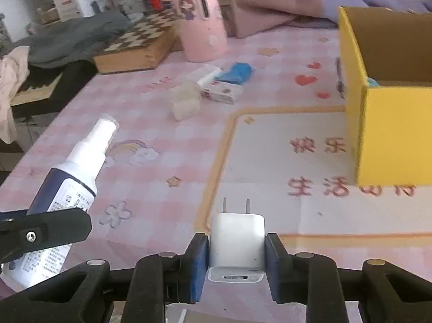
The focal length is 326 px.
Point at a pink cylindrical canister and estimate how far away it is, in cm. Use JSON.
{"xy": [196, 18], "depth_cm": 52.0}
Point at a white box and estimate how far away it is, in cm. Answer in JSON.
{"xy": [203, 74], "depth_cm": 48.9}
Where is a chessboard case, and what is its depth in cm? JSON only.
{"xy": [135, 47], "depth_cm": 59.0}
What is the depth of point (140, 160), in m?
0.409
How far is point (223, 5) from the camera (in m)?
0.721
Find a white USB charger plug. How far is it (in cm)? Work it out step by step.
Pixel: (236, 244)
Edges: (236, 282), (238, 213)
Span in the image = √((238 − 236)² + (282 − 213)²) = 69 px
Real span ≈ 3.1 cm
Depth = focal length × real span ÷ span in the image = 326 × 3.1 ÷ 69 = 14.6 cm
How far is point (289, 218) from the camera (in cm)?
30.4
